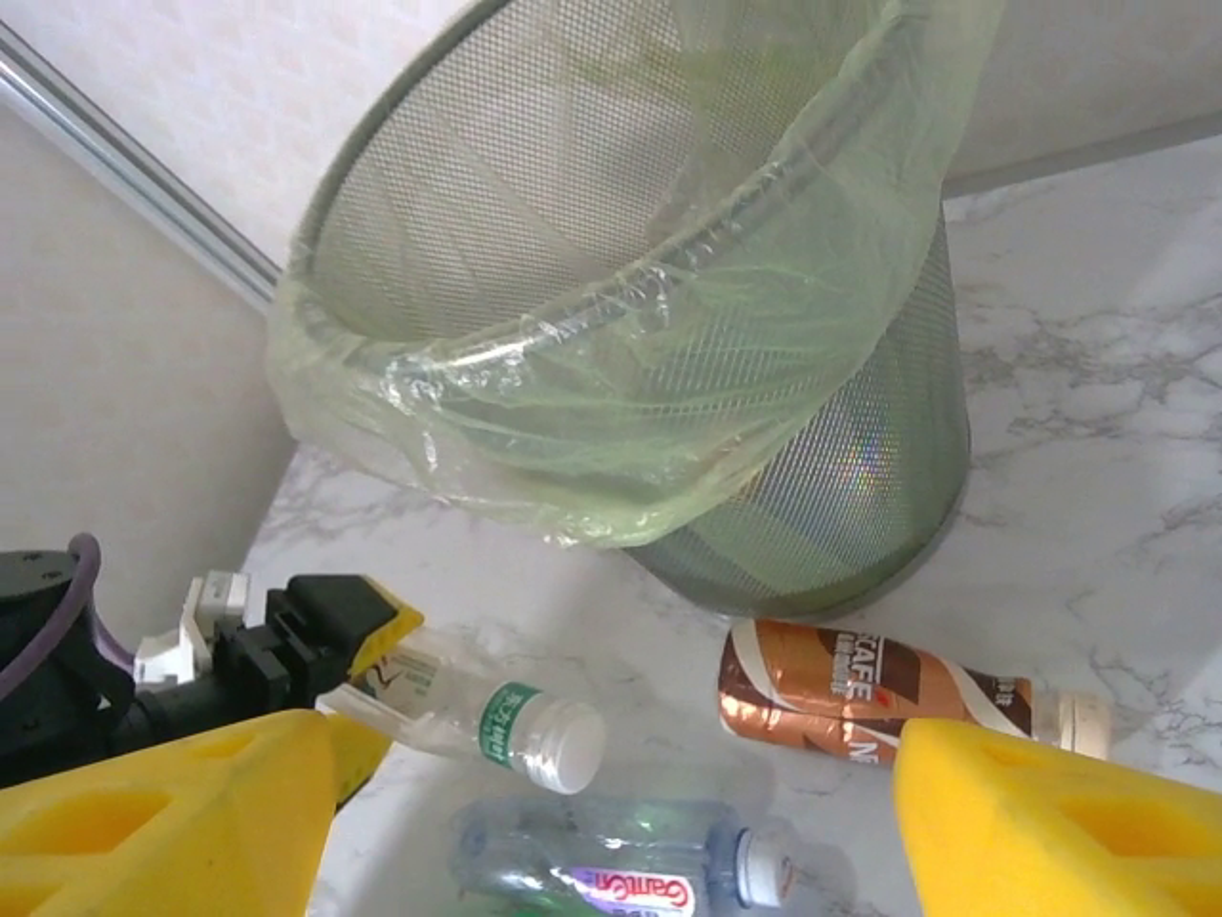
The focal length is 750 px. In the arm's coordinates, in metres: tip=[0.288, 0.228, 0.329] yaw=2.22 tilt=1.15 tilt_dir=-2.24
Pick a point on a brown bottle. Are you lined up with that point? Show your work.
Brown bottle: at (821, 688)
Where the gripper would land, going straight down: below the picture
Offset right in the picture ≈ -0.032 m
Offset up in the picture ≈ 0.101 m
Picture right, in the arm's axes = (cos(yaw), sin(yaw)) = (cos(2.22), sin(2.22)) = (-0.605, 0.797)
Picture up, in the arm's axes = (-sin(yaw), cos(yaw)) = (-0.797, -0.605)
Move = offset right * picture right + offset up * picture up = -0.032 * (-0.605, 0.797) + 0.101 * (-0.797, -0.605) = (-0.061, -0.087) m
New position = tip + move = (0.288, 0.228) + (-0.061, -0.087) = (0.227, 0.141) m
Length of the move = sqrt((-0.061)^2 + (-0.087)^2) = 0.106 m
Lined up (within 0.02 m)? 0.106 >= 0.02, so no
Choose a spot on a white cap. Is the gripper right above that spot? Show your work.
White cap: at (766, 851)
Where the gripper would land, going straight down: below the picture
Offset right in the picture ≈ -0.073 m
Offset up in the picture ≈ 0.041 m
Picture right, in the arm's axes = (cos(yaw), sin(yaw)) = (cos(2.22), sin(2.22)) = (-0.605, 0.797)
Picture up, in the arm's axes = (-sin(yaw), cos(yaw)) = (-0.797, -0.605)
Move = offset right * picture right + offset up * picture up = -0.073 * (-0.605, 0.797) + 0.041 * (-0.797, -0.605) = (0.011, -0.083) m
New position = tip + move = (0.288, 0.228) + (0.011, -0.083) = (0.299, 0.145) m
Length of the move = sqrt(0.011^2 + (-0.083)^2) = 0.084 m
Lined up (within 0.02 m)? 0.084 >= 0.02, so no
